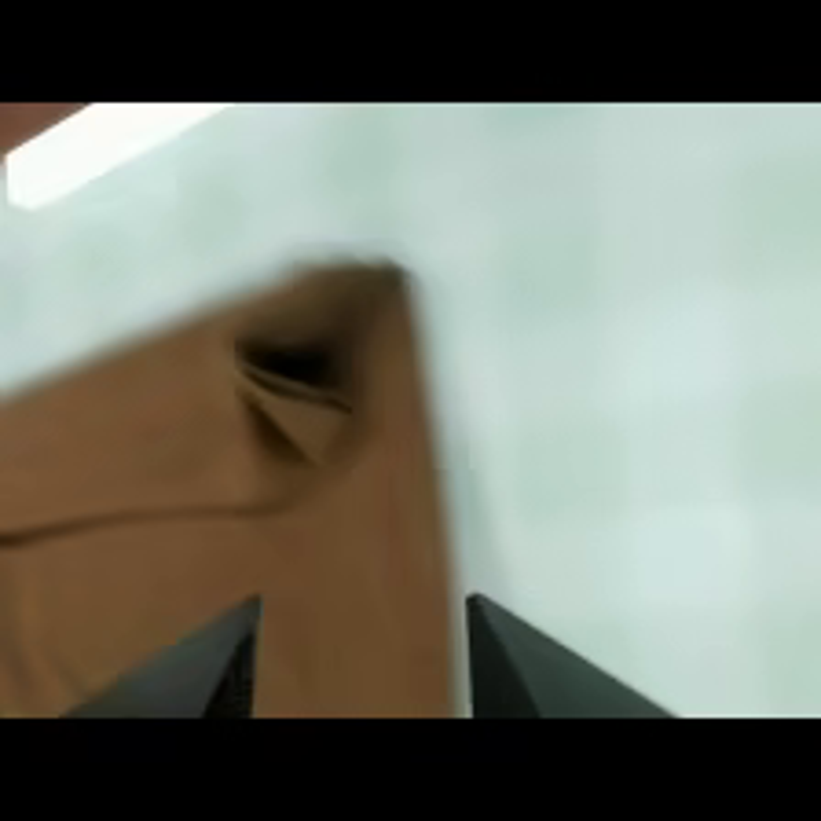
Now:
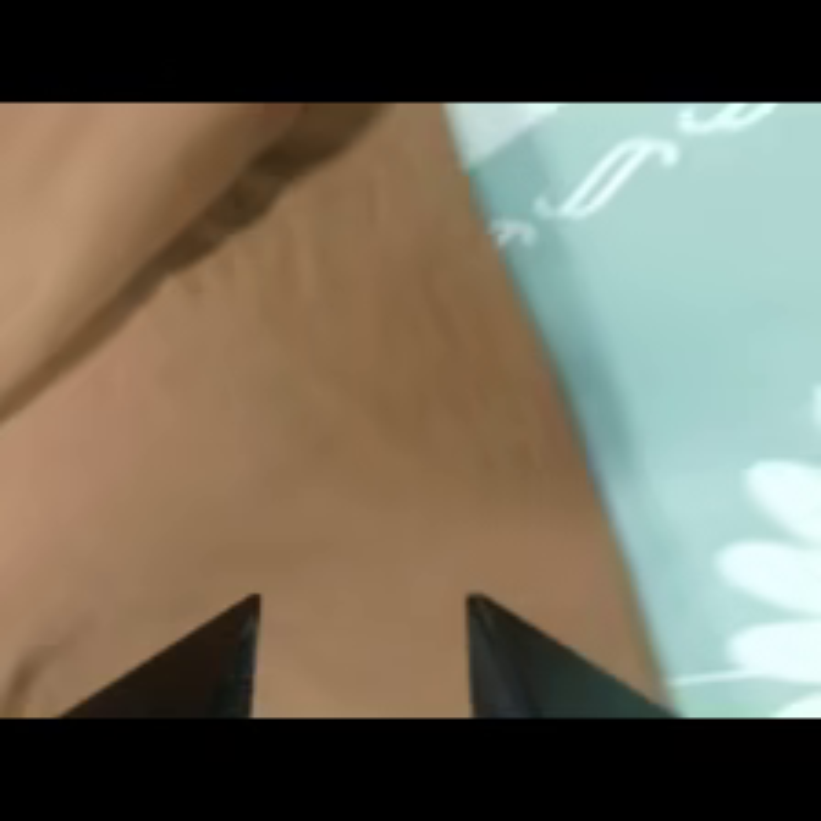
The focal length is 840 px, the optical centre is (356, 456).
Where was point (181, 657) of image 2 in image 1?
on the gripper
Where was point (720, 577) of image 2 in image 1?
out of view
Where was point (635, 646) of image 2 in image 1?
out of view
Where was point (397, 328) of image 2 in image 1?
out of view
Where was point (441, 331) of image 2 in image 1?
out of view
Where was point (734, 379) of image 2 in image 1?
out of view
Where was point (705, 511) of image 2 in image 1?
out of view
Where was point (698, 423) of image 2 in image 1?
out of view
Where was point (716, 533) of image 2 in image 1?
out of view
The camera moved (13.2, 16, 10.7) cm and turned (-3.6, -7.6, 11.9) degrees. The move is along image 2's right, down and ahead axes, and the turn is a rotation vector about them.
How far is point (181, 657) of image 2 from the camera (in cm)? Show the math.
Same point in image 1: it moves with the camera, so can't triangulate
Estimated depth ≈ 15.5 cm
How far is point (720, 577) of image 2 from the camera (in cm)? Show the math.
Same point in image 1: out of view, so can't triangulate
Estimated depth ≈ 19.2 cm
